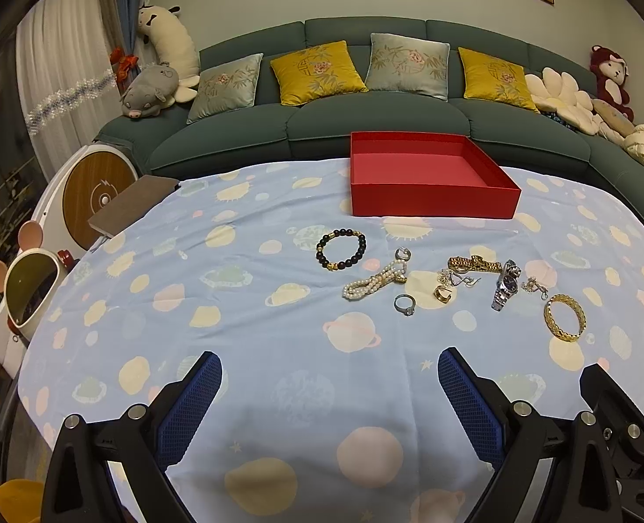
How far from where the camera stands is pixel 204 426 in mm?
174

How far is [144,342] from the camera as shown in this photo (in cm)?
24.2

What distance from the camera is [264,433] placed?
0.169 m

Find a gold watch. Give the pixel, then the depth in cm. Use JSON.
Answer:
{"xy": [472, 263], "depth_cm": 26.4}

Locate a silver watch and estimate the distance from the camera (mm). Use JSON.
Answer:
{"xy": [505, 285], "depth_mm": 232}

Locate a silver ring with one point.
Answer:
(403, 305)

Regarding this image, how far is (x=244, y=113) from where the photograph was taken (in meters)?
1.073

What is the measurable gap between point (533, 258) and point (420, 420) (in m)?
0.246

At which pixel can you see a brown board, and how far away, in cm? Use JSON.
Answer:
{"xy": [129, 203], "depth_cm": 48.6}

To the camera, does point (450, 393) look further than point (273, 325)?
No

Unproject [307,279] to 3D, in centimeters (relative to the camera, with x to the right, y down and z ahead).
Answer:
(-1.5, 1.9, 28.4)

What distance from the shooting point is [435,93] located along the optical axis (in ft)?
3.450

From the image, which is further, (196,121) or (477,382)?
(196,121)

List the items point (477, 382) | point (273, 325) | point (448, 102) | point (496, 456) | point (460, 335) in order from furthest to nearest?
point (448, 102) → point (273, 325) → point (460, 335) → point (477, 382) → point (496, 456)

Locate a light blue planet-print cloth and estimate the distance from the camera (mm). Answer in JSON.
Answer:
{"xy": [243, 335], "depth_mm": 239}

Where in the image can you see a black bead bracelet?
[342, 249]

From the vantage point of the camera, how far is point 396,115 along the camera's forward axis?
882mm

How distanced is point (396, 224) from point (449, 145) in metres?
0.297

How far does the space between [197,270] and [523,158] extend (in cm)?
117.3

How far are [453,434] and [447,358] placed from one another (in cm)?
10.6

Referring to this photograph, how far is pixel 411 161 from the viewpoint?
477 millimetres

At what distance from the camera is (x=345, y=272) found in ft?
0.932

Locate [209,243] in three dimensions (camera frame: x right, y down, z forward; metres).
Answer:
(-0.157, -0.026, 0.357)
